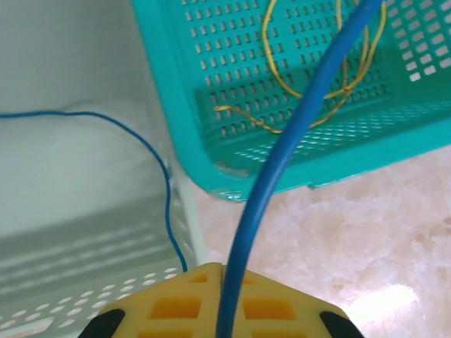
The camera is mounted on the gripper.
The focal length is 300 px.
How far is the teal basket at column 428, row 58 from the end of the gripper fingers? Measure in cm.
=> I'd put it at 27.9 centimeters.
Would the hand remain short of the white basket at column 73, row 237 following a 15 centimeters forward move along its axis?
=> No
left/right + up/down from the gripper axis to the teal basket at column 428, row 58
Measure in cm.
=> It's 17.9 centimeters right and 4.3 centimeters up.
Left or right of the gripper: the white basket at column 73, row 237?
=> My answer: left.
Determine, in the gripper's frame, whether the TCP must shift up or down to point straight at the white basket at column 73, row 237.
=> It's down.
